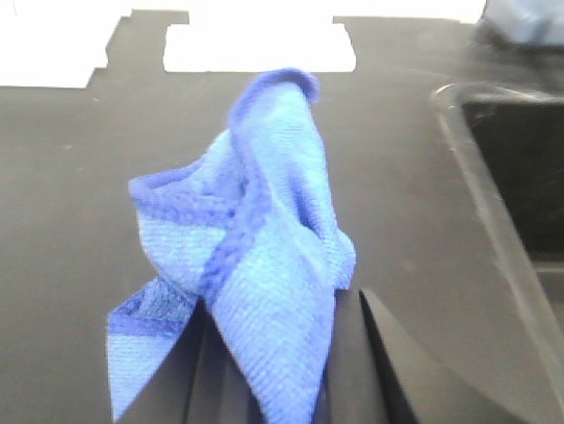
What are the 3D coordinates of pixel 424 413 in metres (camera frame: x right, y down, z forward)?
(0.020, 0.028, 0.075)

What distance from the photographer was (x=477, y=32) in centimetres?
68.6

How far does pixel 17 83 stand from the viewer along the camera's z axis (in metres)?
0.553

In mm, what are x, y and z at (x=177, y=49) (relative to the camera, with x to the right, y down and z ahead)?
(-124, -193, 609)

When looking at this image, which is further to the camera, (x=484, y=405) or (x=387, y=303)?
(x=387, y=303)

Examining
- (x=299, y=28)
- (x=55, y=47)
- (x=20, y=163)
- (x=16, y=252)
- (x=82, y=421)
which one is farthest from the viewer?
(x=299, y=28)

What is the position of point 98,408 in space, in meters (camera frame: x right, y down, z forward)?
(-0.107, 0.114, 0.310)

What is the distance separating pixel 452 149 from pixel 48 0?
1.504 feet

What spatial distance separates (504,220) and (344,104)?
0.682 feet

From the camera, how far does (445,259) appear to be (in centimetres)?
39.8

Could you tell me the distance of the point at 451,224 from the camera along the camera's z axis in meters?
0.426

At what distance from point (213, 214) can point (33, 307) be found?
30.1cm

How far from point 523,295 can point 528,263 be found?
3.4 cm

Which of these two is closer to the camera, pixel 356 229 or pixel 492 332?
pixel 492 332

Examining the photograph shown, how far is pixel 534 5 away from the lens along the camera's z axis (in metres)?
0.635

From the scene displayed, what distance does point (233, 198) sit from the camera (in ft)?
0.351

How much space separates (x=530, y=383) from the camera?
1.082 ft

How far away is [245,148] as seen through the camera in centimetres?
11.7

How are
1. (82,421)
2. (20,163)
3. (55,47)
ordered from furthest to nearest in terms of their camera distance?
(55,47) > (20,163) > (82,421)

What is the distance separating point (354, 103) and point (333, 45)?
0.365ft

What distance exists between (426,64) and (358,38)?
101 millimetres

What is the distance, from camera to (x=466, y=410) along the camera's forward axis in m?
0.076

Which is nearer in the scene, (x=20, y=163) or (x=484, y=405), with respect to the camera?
(x=484, y=405)
